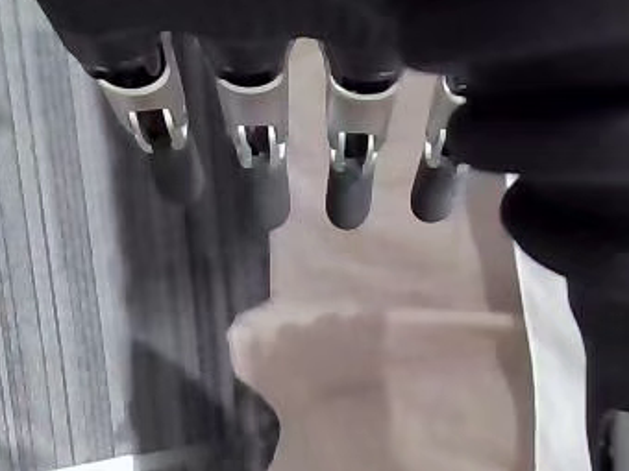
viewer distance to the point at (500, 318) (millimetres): 284
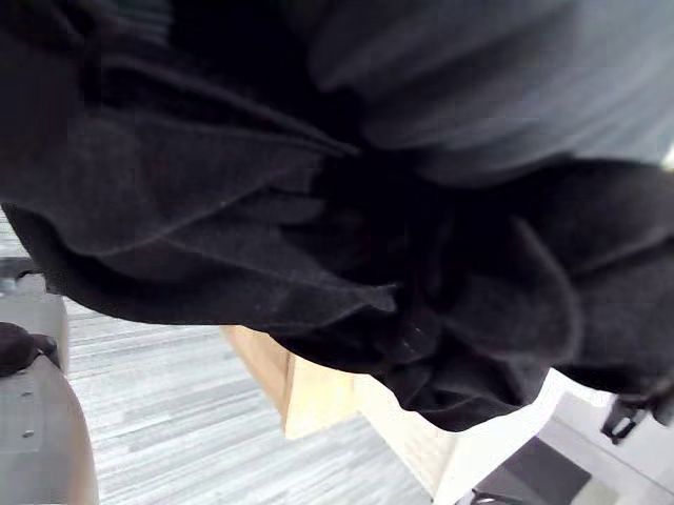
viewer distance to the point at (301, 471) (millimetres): 1058
